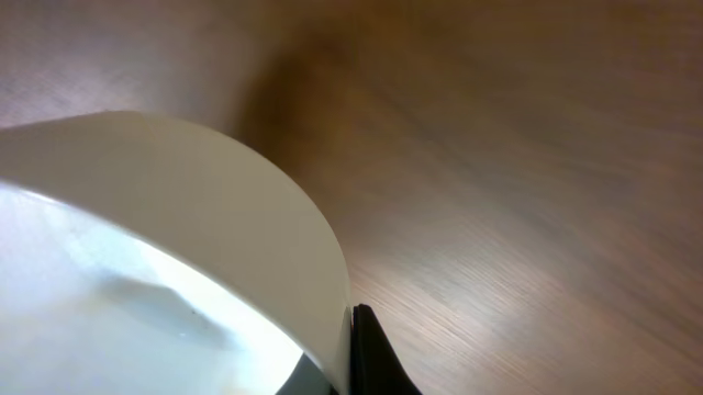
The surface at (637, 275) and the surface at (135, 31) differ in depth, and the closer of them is the surface at (135, 31).
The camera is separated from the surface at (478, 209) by 0.140 m.
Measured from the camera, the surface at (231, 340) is 0.131 m away.
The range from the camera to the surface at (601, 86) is 0.113 m.
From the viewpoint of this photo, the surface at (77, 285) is 0.116 m away.
